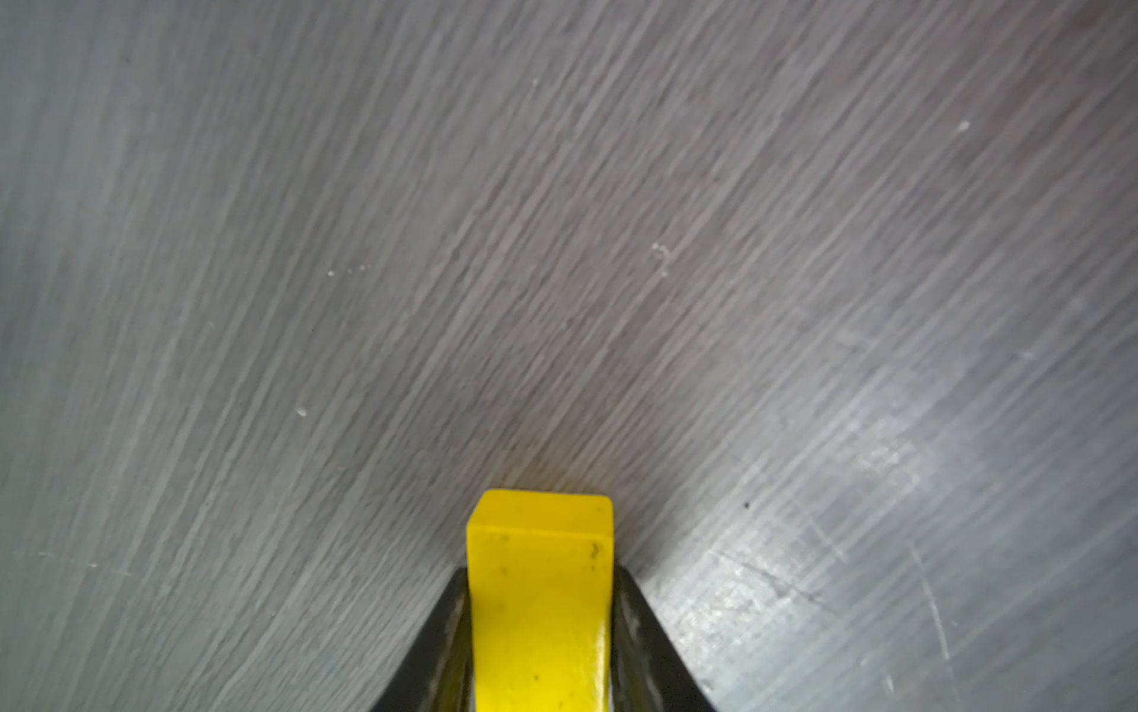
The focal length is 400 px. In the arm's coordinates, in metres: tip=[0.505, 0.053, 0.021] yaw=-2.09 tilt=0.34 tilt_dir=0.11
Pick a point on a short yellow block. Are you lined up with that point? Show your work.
Short yellow block: at (539, 540)
Going straight down, the gripper lands at: (554, 586)
Gap right in the picture ~ -0.001 m
Gap up in the picture ~ 0.019 m
Picture right, in the arm's axes = (cos(yaw), sin(yaw)) = (cos(-2.09), sin(-2.09)) = (-0.496, -0.868)
Picture up, in the arm's axes = (-sin(yaw), cos(yaw)) = (0.868, -0.496)
Move = gap right * picture right + gap up * picture up = -0.001 * (-0.496, -0.868) + 0.019 * (0.868, -0.496) = (0.017, -0.009) m
New position = tip + move = (0.505, 0.053) + (0.017, -0.009) = (0.522, 0.044) m
Distance to move = sqrt(0.017**2 + (-0.009)**2) = 0.019 m
Lined up (within 0.02 m)? 0.019 < 0.02, so yes
